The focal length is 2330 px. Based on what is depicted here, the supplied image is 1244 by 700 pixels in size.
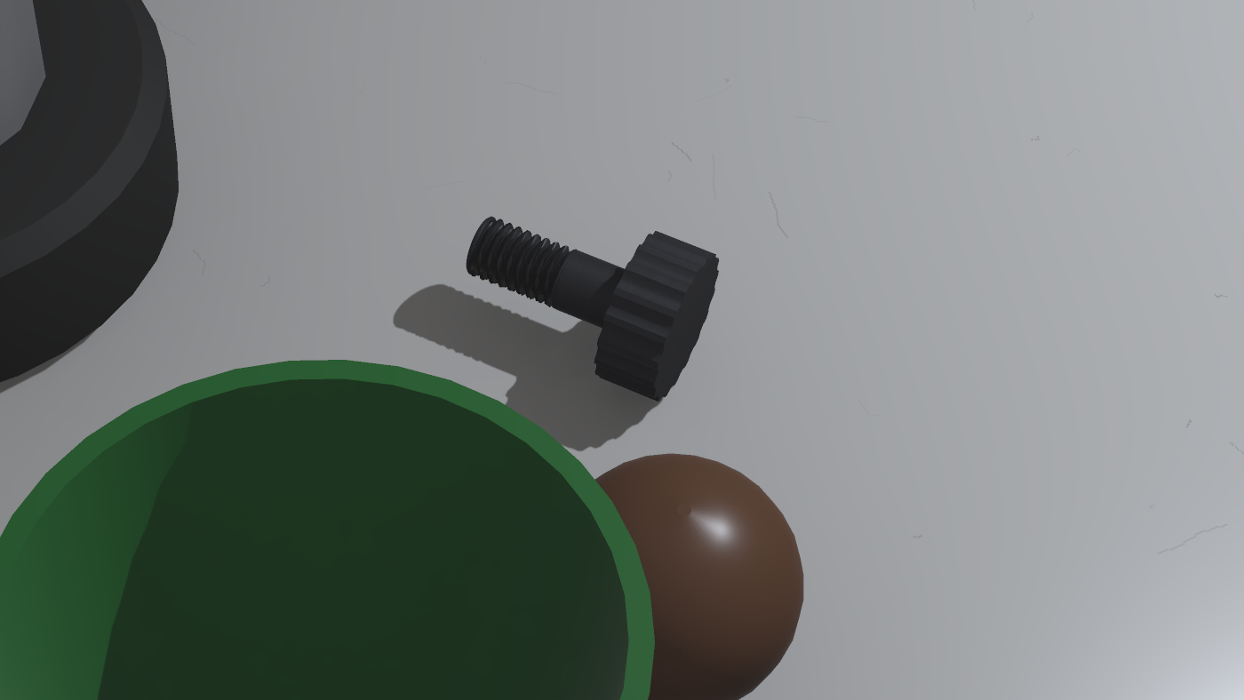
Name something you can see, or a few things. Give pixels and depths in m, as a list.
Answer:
- bolt [600,293]: 0.420 m

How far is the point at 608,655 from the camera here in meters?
0.278

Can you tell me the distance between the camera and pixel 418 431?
0.291 metres

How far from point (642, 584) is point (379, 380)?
0.141ft

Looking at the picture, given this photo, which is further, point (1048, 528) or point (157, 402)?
point (1048, 528)

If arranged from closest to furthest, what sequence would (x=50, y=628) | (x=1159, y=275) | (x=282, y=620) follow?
(x=50, y=628) < (x=282, y=620) < (x=1159, y=275)

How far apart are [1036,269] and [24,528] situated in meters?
0.243

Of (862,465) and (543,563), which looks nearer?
(543,563)

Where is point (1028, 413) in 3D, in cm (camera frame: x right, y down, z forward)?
(7.6, 1.2, 43.4)

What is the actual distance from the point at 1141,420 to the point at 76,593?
223mm

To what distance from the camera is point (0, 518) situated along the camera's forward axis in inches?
15.91

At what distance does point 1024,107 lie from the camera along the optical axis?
0.485 metres

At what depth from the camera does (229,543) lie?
30.4 cm

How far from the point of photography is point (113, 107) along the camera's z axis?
1.374ft

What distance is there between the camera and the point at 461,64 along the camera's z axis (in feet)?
1.579

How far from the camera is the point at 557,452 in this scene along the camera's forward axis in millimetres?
282

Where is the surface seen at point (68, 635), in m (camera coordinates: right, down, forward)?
(-0.068, 0.035, 0.286)
